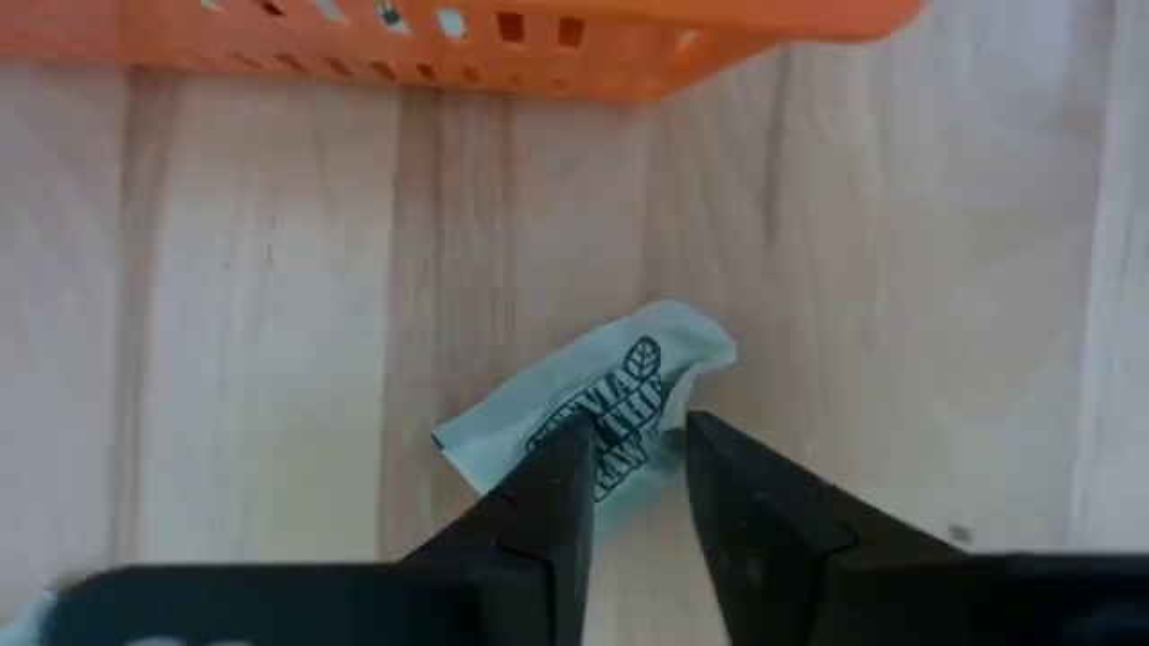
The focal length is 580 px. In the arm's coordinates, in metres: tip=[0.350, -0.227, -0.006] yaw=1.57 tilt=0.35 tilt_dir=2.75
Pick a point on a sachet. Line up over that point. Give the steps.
Sachet: pixel (629, 445)
Spot straight below the gripper: (633, 429)
Error right in the picture ≈ -0.001 m
Error up in the picture ≈ -0.003 m
Picture right, in the arm's axes = (cos(yaw), sin(yaw)) = (cos(1.57), sin(1.57)) = (0.001, 1.000)
Picture up, in the arm's axes = (-sin(yaw), cos(yaw)) = (-1.000, 0.001)
Move = error right * picture right + error up * picture up = -0.001 * (0.001, 1.000) + (-0.003) * (-1.000, 0.001) = (0.003, -0.001) m
Target = tip + move = (0.350, -0.227) + (0.003, -0.001) = (0.353, -0.228) m
Distance to move = sqrt(0.003^2 + (-0.001)^2) = 0.003 m
Lined up before the move (within 0.02 m)? 0.003 < 0.02, so yes
